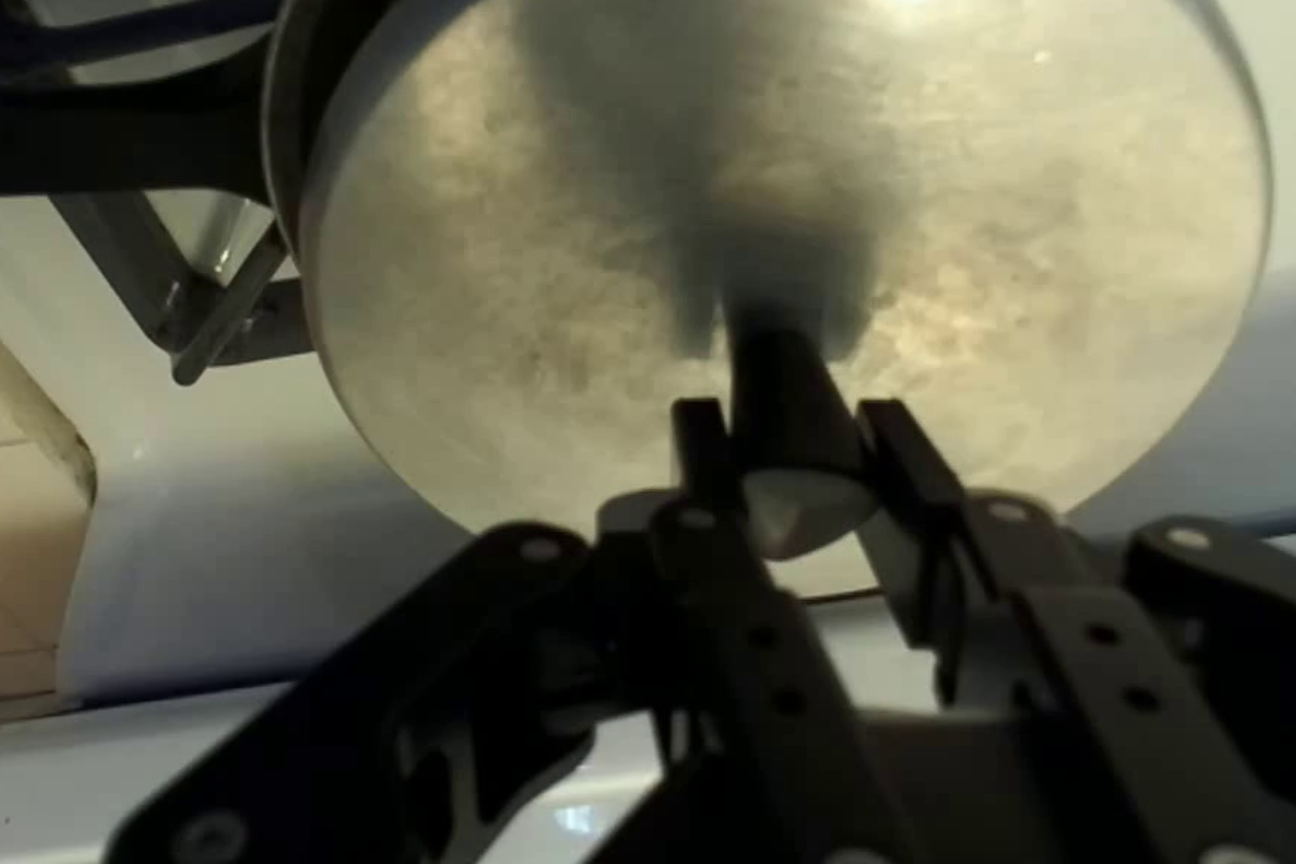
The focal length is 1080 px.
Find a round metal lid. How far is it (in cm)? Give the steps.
Position in the image: (813, 79)
Edges: (307, 193), (1265, 152)
Size in the image = sqrt((1265 - 307)^2 + (193 - 152)^2) = 959 px
True size: about 13.8 cm
Depth = focal length * true size / size in the image = 1080 * 13.8 / 959 = 15.5 cm
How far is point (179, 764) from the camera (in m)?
0.262
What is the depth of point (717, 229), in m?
0.161
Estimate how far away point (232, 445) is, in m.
0.367
